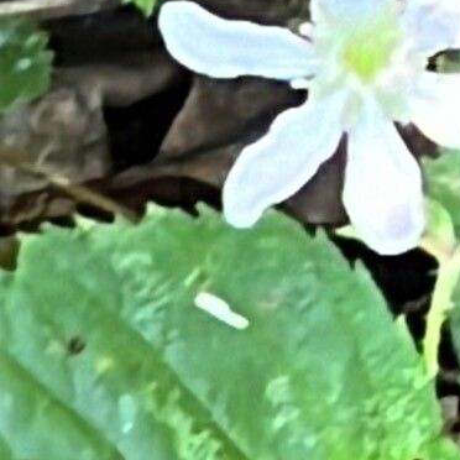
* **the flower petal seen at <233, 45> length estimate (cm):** 1.0
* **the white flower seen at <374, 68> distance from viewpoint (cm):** 17.1
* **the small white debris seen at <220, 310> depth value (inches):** 6.9
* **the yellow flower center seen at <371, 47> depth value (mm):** 171
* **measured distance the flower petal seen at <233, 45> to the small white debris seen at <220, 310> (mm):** 19
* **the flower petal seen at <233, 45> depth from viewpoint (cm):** 16.8
